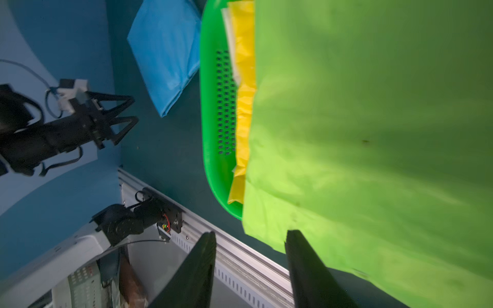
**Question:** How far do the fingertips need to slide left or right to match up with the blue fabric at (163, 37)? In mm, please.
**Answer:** 187 mm to the left

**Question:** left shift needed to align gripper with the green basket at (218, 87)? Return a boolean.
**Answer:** True

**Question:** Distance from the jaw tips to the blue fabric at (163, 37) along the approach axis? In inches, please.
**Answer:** Around 14.8 in

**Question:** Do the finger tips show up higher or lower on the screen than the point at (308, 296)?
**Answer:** Higher

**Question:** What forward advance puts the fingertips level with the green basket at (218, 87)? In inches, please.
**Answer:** Around 7.0 in

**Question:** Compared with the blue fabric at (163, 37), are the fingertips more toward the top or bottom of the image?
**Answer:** Bottom

